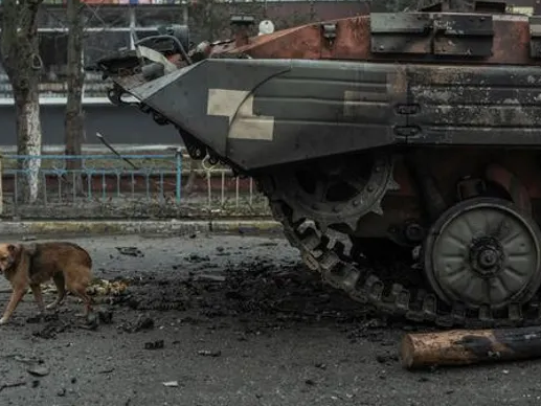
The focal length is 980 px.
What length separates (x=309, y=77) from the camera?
19.5 ft

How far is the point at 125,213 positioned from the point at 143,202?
311 mm

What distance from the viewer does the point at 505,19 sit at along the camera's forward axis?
20.5ft

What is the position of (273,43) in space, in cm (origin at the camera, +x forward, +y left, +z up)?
(619, -2, 101)

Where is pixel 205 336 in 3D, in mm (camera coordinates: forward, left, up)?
(6275, 417, -857)

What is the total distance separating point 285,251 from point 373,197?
4.32m

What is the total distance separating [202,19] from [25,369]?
13.2 m

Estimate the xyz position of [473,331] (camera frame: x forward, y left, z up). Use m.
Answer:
(5.65, -1.17, -0.74)

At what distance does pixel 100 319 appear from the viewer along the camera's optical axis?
6635 millimetres

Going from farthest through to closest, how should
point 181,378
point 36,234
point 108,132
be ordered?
point 108,132, point 36,234, point 181,378

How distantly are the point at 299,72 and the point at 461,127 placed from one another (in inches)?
41.3

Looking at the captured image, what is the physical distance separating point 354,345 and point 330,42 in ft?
6.26

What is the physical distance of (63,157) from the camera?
12642 millimetres

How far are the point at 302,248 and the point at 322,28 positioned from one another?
1.41 metres

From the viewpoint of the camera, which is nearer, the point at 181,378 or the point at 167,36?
the point at 181,378

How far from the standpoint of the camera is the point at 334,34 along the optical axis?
617 centimetres

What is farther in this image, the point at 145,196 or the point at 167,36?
the point at 145,196

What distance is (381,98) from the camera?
19.5 feet

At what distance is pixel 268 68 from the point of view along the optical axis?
5935 mm

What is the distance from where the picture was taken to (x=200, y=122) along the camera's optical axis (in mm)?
5953

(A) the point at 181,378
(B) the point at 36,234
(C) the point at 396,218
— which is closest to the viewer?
(A) the point at 181,378

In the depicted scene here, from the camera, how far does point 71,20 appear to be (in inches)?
591

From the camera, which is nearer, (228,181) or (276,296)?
(276,296)
